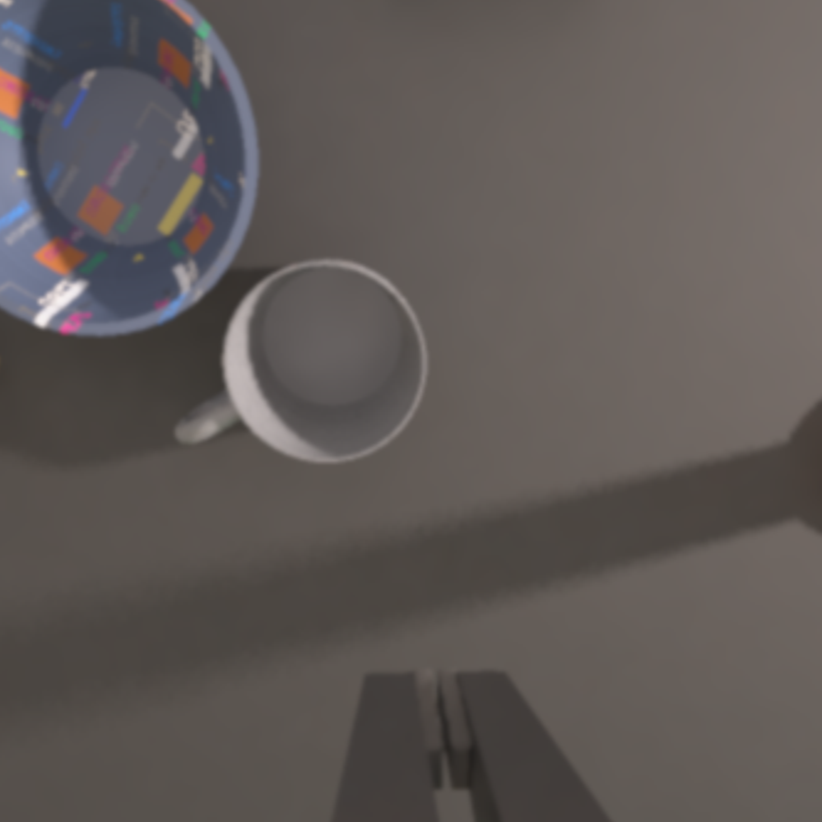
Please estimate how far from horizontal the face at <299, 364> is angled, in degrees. 0
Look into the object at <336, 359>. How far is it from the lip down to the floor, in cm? 6.5
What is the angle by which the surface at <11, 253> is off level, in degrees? 66
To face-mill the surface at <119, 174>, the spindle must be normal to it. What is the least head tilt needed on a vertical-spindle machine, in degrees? 0
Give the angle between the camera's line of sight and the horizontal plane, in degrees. 75
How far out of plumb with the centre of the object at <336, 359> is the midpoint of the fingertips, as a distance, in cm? 3.0
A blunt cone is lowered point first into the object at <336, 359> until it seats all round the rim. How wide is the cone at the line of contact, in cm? 8.4
